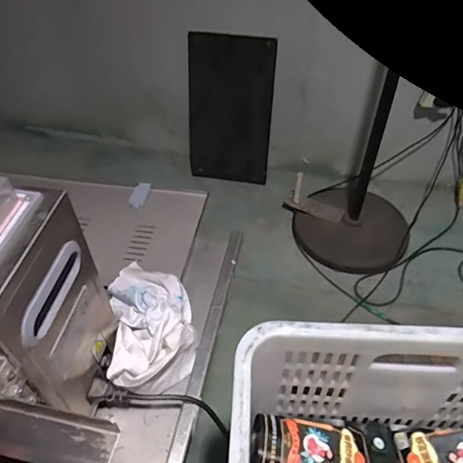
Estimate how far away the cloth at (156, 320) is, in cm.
57.4
